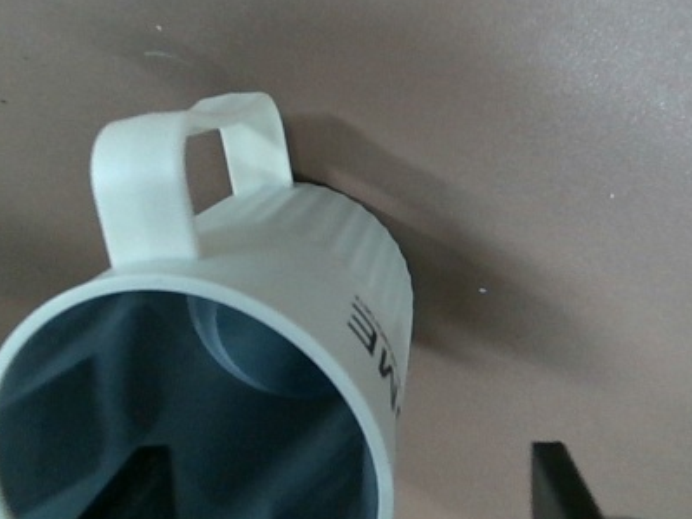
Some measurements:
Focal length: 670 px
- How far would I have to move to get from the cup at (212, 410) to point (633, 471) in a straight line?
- 13.8 cm
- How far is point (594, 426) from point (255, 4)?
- 16.9 cm
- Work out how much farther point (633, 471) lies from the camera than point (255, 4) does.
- 2.9 cm
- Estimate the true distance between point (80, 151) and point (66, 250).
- 3.4 cm
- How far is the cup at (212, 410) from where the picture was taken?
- 20.4 cm
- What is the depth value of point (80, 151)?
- 21.5 cm
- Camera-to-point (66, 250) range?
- 22.7 cm
